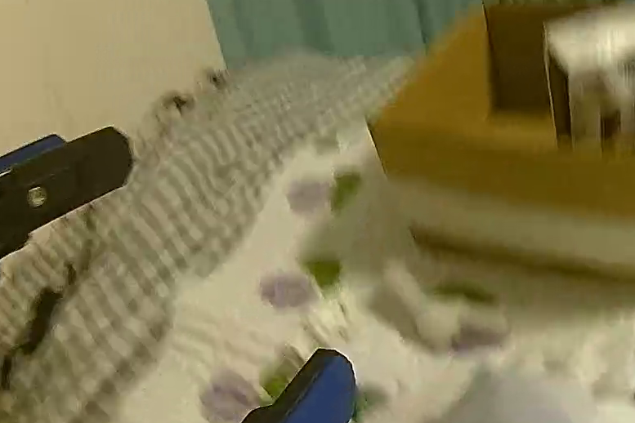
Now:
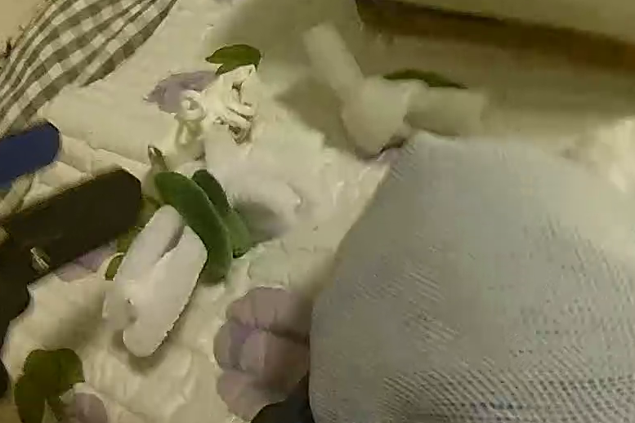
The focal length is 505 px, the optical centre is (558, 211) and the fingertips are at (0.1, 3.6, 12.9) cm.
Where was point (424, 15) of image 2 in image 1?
[458, 242]
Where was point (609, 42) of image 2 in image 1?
[583, 264]
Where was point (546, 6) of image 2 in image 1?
[541, 245]
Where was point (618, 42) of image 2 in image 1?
[589, 265]
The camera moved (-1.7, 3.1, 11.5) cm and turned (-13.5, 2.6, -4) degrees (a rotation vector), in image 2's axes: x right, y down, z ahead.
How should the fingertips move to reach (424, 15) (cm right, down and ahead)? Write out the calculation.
Match in image 1: (458, 242)
Lens distortion: too large to triangulate
Depth ≈ 21.1 cm
Right of the camera ≈ -6.1 cm
Down from the camera ≈ -8.9 cm
Offset = (right, down, depth) - fingertips = (-6.1, -8.9, 21.1) - (0.1, 3.6, 12.9) = (-6.2, -12.5, 8.2) cm
Between the fingers? no
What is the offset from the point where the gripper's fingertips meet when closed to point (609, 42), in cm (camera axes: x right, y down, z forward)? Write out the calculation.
Match in image 1: (583, 264)
Lens distortion: too large to triangulate
Depth ≈ 19.6 cm
Right of the camera ≈ 2.1 cm
Down from the camera ≈ -6.9 cm
Offset = (right, down, depth) - fingertips = (2.1, -6.9, 19.6) - (0.1, 3.6, 12.9) = (2.0, -10.5, 6.7) cm
Between the fingers? no
